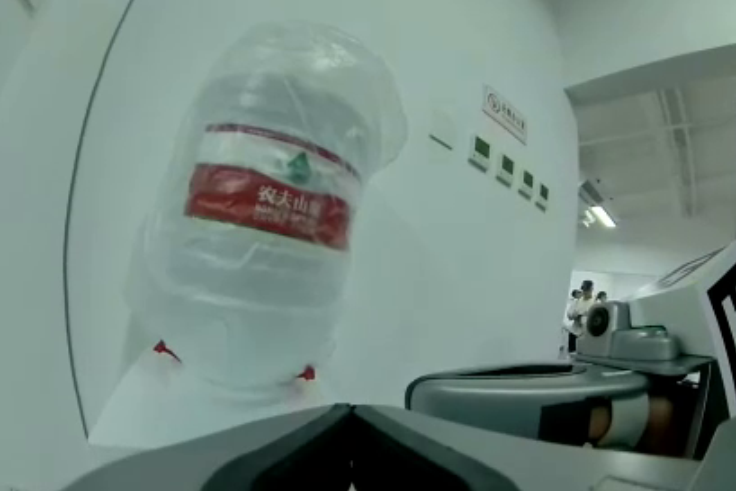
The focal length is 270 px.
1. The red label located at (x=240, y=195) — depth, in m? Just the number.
0.232
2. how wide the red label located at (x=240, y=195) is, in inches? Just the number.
1.9
